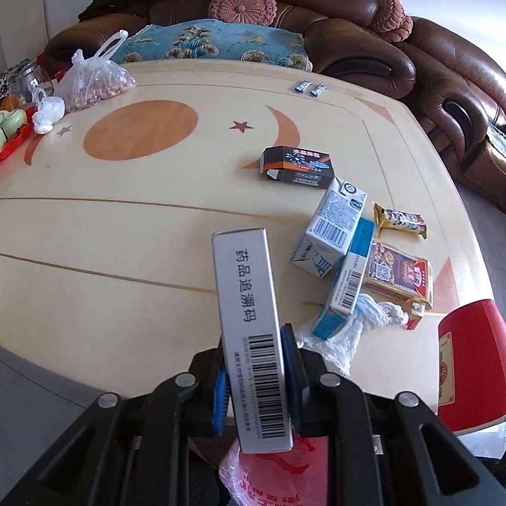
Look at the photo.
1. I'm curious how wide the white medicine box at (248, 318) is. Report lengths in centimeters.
about 2.0 cm
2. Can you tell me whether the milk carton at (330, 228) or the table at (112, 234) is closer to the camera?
the milk carton
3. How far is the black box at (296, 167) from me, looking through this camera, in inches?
about 12.0 in
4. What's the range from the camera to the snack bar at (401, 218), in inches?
about 11.6 in
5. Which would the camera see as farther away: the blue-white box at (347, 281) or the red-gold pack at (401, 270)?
the red-gold pack
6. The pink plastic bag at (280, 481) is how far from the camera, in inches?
about 17.0 in
